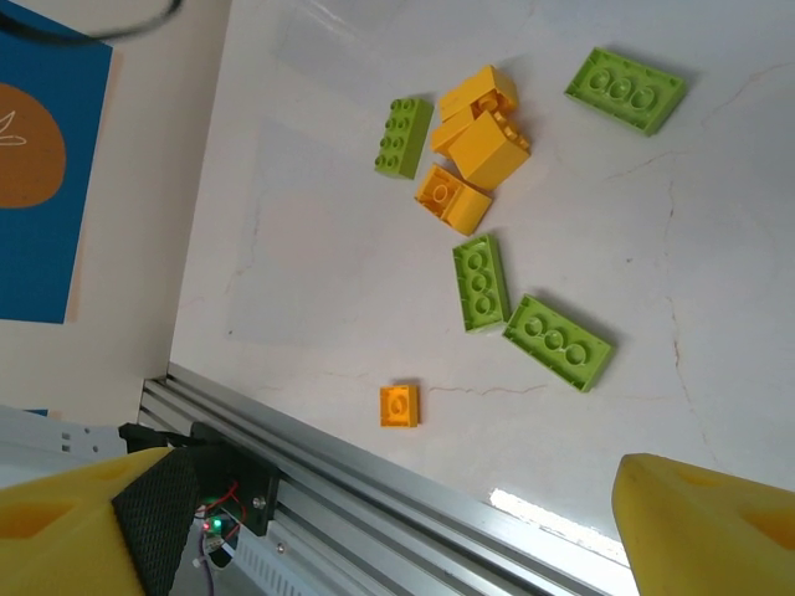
Query: What's the green brick located at [575, 354]'s width, in millimeters?
Result: 31 mm
Query: What distance separates the green brick located at [575, 354] from the green lego located at [636, 93], in millimeters?
Result: 154 mm
Query: Work out how far the green lego located at [636, 93] is from the camera's viewpoint. Use millimeters.
Result: 277 mm
